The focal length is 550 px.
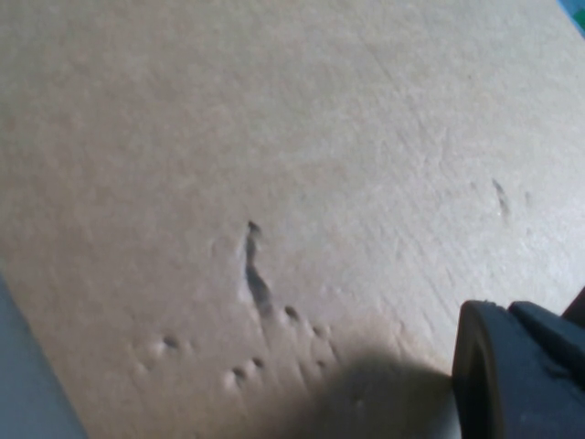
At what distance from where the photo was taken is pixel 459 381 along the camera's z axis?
11.7 cm

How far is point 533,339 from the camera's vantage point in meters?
0.10

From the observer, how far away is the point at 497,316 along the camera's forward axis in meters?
0.11

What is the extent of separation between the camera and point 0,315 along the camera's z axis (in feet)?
0.30

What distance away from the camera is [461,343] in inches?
4.61

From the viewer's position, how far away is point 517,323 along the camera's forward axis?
0.348 feet

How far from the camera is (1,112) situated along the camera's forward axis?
11.0 cm
